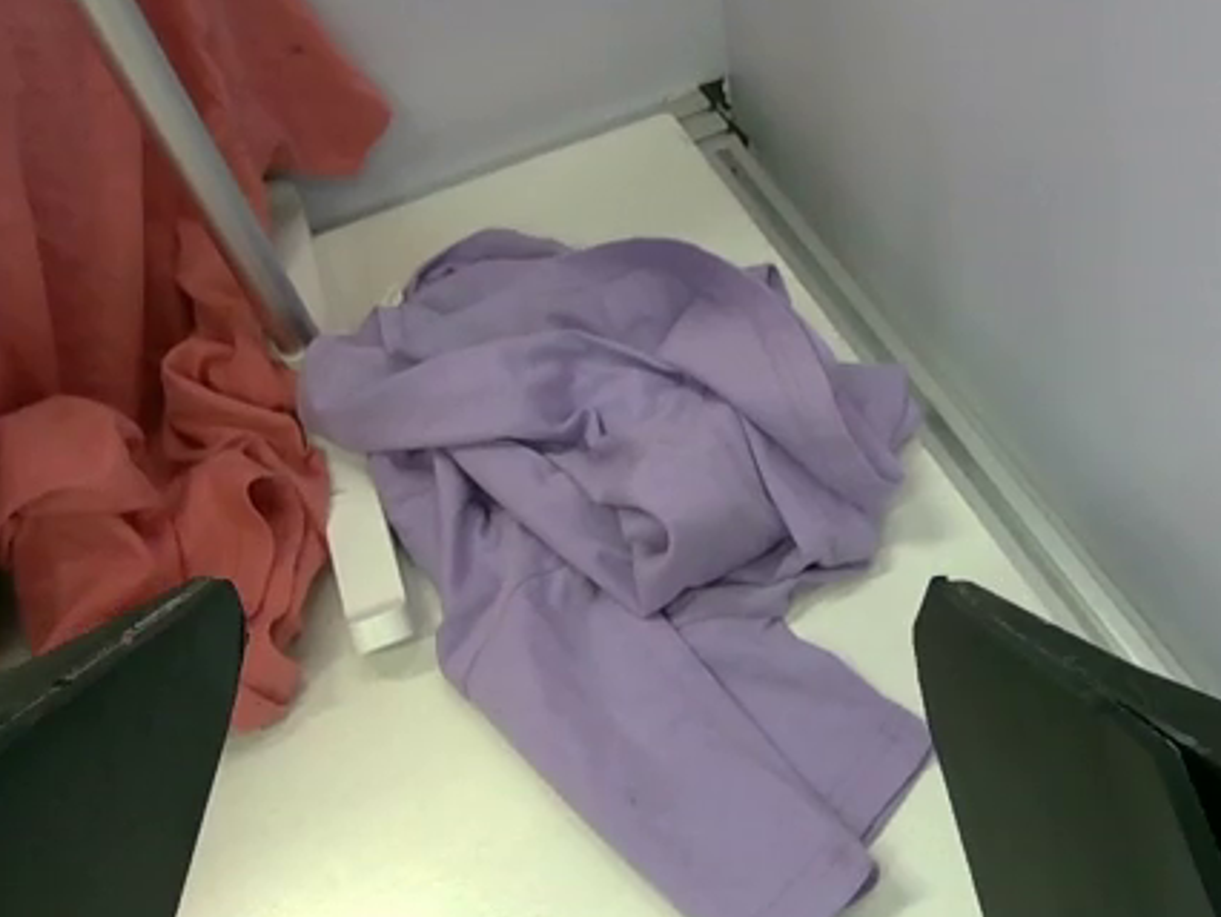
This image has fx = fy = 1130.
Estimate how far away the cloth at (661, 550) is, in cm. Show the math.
Real size: about 22.6 cm
Edges: (494, 718), (846, 365)
Size in the image = sqrt((846 - 494)^2 + (718 - 365)^2) = 499 px
Depth = focal length * real size / size in the image = 1130 * 22.6 / 499 = 51.2 cm
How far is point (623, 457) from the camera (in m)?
0.505
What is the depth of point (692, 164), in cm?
71.2
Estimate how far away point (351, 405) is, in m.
0.551
